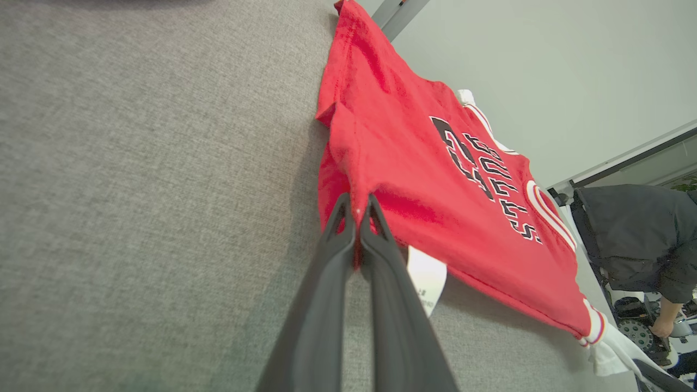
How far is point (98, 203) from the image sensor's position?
0.092m

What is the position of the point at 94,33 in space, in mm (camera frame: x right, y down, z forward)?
(-116, -70, 115)

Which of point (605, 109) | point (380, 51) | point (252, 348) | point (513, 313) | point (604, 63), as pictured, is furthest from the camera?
point (605, 109)

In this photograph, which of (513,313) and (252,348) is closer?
(252,348)

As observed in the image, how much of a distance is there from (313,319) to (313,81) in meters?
0.177

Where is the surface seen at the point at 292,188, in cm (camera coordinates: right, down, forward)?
(-3.0, 0.1, 14.3)

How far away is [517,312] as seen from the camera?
0.229 m

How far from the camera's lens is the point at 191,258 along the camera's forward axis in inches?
4.03

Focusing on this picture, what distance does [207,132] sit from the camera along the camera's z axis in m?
0.128

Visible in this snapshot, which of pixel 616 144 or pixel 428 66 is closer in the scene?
pixel 428 66

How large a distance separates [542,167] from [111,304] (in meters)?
1.256

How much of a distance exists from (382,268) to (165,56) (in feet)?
0.485

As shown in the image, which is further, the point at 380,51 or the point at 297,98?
the point at 380,51

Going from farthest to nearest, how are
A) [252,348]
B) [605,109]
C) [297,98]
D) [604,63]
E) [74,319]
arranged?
1. [605,109]
2. [604,63]
3. [297,98]
4. [252,348]
5. [74,319]

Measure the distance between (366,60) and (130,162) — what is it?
22.5 cm

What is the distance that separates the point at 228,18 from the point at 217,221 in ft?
0.468

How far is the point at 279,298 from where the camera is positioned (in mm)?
116

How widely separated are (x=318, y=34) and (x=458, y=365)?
28.1 centimetres

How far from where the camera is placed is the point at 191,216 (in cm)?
10.8

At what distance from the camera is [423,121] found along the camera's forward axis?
267 mm

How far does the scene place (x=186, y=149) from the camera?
0.118 meters

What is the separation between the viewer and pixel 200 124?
0.417 feet

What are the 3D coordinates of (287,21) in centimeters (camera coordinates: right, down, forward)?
(-5.0, -13.7, 21.8)
